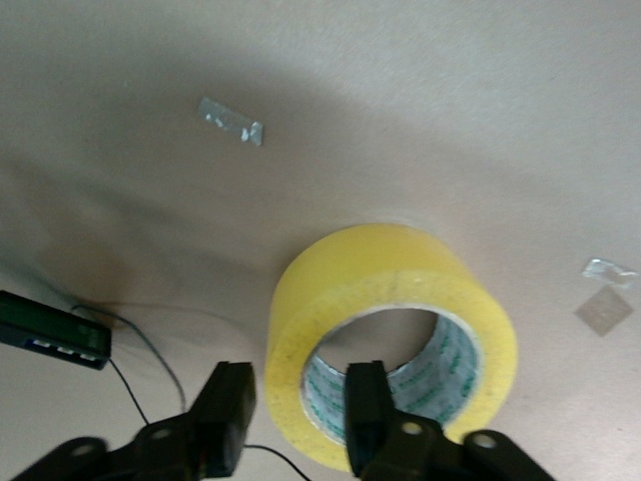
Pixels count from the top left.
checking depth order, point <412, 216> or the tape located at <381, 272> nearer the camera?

The tape located at <381, 272>

